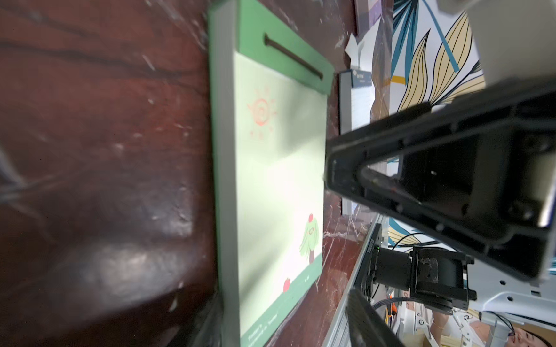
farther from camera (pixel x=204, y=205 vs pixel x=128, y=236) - pixel x=204, y=205
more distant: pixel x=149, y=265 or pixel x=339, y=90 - pixel x=339, y=90
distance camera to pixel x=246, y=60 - 0.082 metres
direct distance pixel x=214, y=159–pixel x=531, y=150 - 0.113 metres
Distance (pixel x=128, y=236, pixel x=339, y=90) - 0.206 metres
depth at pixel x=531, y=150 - 0.070 metres
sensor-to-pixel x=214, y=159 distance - 0.090 metres
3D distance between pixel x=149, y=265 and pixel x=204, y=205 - 0.027 metres
